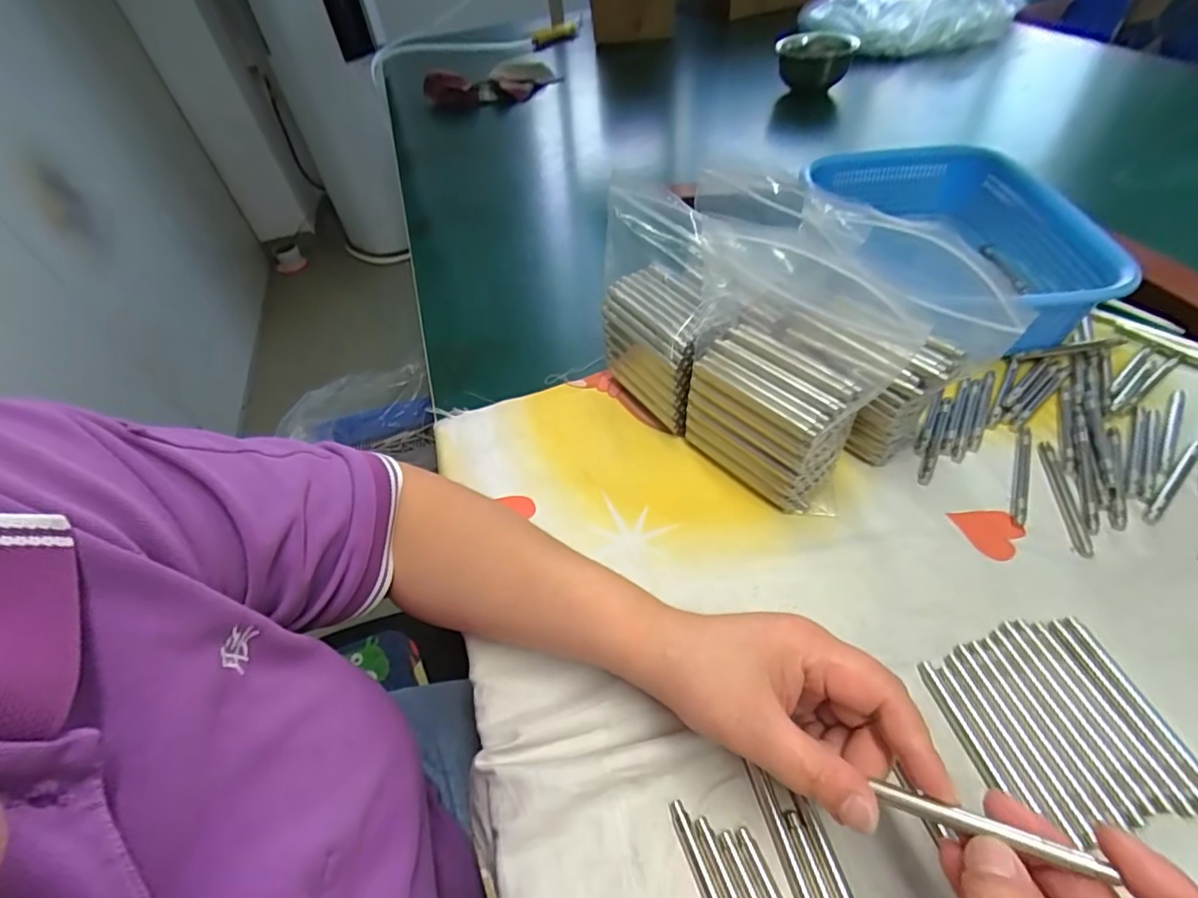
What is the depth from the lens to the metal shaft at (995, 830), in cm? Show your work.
Edge pixels: (871, 788), (1121, 878)
Real size parallel to the image plane ≈ 9.7 cm
Size in the image = √((1121 - 871)² + (878 - 788)²) = 266 px
Focal length ≈ 540 px
Depth = focal length · real size / size in the image = 540 · 9.7 / 266 = 19.7 cm
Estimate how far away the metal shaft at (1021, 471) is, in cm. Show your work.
Edge pixels: (1025, 425), (1017, 525)
Real size parallel to the image plane ≈ 6.9 cm
Size in the image = √((1025 - 1017)² + (525 - 425)²) = 100 px
Depth = focal length · real size / size in the image = 540 · 6.9 / 100 = 37.3 cm
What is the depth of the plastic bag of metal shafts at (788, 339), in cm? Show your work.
Edge pixels: (604, 323), (1028, 323)
Real size parallel to the image plane ≈ 30.2 cm
Size in the image = 1028 - 604 = 424 px
Depth = focal length · real size / size in the image = 540 · 30.2 / 424 = 38.5 cm
